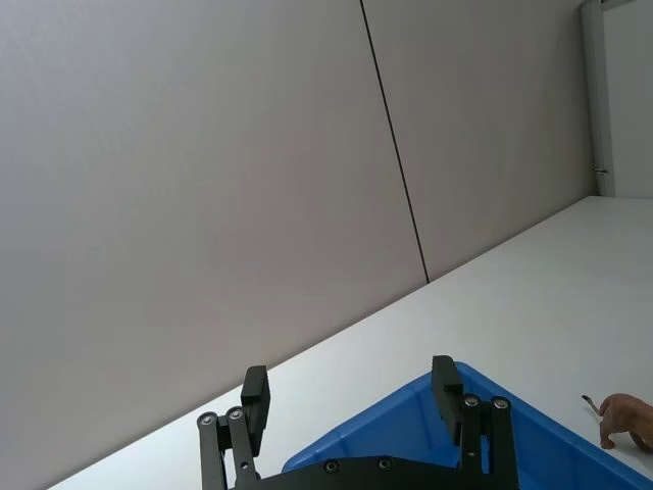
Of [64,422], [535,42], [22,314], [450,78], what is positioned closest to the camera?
[22,314]

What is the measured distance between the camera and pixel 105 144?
416 mm

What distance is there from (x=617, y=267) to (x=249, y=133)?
0.517 metres

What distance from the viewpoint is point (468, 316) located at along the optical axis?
1.726 ft

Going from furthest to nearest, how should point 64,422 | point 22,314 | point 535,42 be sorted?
point 535,42, point 64,422, point 22,314

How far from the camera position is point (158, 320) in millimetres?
462

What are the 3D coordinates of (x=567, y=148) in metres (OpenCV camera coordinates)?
(0.456, -0.172, 0.758)

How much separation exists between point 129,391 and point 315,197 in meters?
0.321

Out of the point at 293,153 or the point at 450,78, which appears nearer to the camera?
the point at 293,153

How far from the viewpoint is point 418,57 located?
0.577 metres

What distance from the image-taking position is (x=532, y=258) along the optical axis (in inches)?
24.86

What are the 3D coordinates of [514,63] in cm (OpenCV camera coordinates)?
(30.9, -29.0, 66.1)

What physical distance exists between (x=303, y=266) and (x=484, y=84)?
0.412 m

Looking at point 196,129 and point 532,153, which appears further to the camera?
point 532,153

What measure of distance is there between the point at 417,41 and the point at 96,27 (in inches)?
15.98

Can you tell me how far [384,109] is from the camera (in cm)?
56.4

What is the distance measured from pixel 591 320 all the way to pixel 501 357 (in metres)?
0.118

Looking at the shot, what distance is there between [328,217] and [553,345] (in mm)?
306

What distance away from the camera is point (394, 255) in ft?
1.988

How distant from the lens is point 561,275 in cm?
56.2

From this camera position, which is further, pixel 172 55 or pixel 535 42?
pixel 535 42

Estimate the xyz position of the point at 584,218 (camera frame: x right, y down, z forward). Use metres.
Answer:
(0.460, -0.036, 0.716)

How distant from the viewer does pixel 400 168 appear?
593 millimetres
